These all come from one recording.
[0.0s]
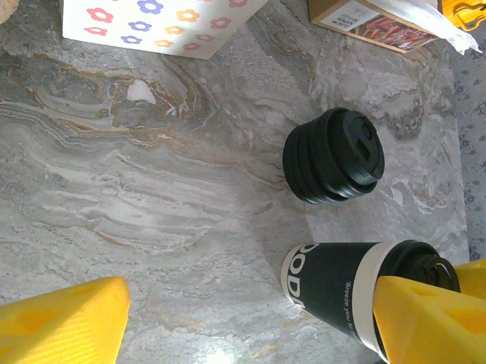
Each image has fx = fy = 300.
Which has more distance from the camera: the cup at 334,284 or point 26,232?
the cup at 334,284

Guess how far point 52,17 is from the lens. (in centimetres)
19.9 cm

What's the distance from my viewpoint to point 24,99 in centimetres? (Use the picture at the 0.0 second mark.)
18.7 cm

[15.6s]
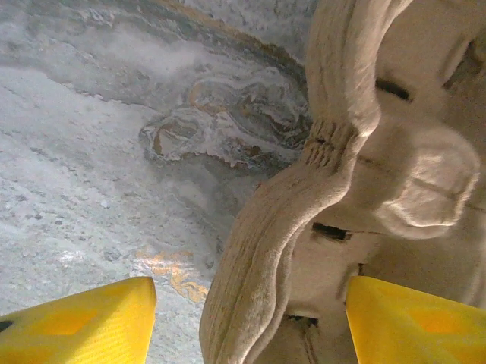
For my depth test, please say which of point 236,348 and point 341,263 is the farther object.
point 341,263

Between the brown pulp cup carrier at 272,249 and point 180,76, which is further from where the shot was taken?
point 180,76

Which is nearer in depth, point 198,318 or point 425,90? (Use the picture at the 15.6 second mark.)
point 425,90

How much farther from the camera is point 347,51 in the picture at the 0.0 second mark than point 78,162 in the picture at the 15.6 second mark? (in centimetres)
25.3 cm

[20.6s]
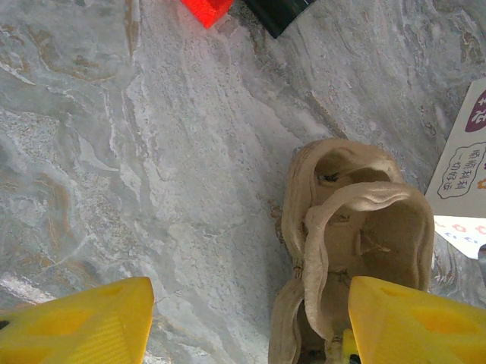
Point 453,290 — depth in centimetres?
37.5 cm

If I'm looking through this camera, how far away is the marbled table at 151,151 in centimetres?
24.8 cm

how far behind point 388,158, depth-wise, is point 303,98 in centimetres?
4.9 cm

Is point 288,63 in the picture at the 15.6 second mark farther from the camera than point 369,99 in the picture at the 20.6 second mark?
no

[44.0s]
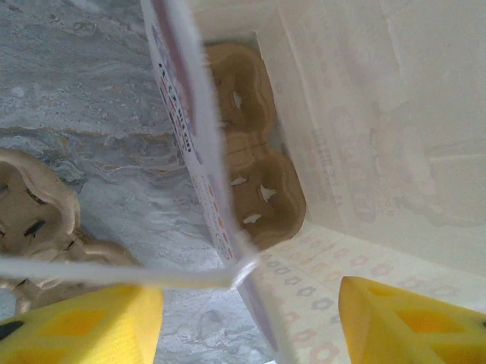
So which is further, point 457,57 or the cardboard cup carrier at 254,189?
the cardboard cup carrier at 254,189

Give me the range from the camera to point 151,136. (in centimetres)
33.2 cm

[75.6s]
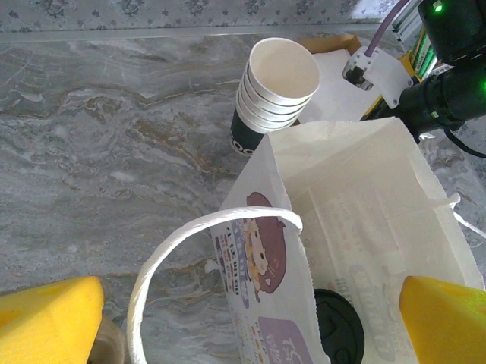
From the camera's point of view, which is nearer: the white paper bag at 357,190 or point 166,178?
the white paper bag at 357,190

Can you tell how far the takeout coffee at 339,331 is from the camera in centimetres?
29.1 cm

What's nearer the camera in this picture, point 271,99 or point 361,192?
point 361,192

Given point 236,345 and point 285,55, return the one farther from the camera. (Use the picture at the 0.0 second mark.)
point 285,55

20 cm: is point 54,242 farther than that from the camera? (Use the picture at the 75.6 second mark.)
yes

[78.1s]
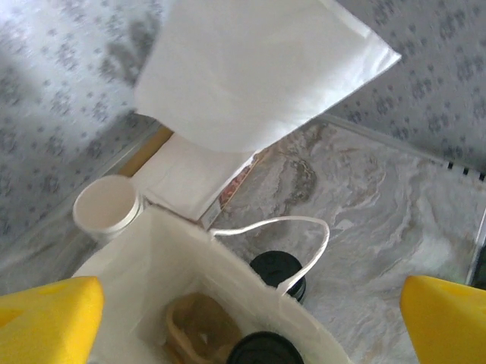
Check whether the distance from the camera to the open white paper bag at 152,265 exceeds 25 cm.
yes

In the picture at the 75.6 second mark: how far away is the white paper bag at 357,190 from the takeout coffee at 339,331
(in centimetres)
13.9 cm

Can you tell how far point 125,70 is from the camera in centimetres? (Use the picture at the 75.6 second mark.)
49.1 cm

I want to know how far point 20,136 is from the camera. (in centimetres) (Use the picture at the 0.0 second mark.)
18.4 cm

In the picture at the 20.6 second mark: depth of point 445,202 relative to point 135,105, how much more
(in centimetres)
8.5 cm

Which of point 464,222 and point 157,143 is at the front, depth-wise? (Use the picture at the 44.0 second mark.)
point 464,222

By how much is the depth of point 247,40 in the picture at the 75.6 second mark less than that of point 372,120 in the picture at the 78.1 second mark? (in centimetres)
14.0 cm

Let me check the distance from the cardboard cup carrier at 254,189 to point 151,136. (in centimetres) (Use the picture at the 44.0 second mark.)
13.2 cm

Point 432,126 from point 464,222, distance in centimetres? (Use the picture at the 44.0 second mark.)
5.7 cm

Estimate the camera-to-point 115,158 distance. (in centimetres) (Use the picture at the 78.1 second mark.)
71.1 cm

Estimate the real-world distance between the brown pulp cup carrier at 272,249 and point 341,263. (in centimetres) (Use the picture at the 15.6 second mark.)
6.5 cm

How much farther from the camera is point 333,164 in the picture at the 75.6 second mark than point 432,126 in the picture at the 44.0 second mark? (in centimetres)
11.6 cm

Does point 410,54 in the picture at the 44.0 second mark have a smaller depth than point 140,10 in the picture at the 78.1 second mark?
yes

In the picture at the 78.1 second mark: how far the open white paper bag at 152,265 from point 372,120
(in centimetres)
62.4 cm

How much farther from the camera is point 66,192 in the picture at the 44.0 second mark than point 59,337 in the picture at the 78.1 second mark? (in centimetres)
18.8 cm

